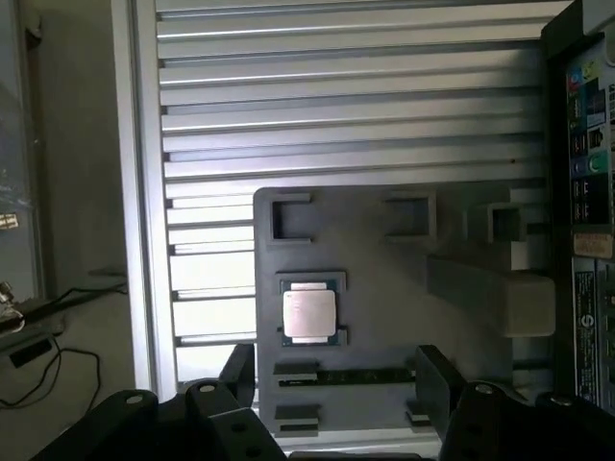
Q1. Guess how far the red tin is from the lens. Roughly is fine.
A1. I'd need a view that shows the red tin, and this one doesn't.

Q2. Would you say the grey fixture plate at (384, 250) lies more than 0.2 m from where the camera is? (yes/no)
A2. yes

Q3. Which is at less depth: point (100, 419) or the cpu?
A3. point (100, 419)

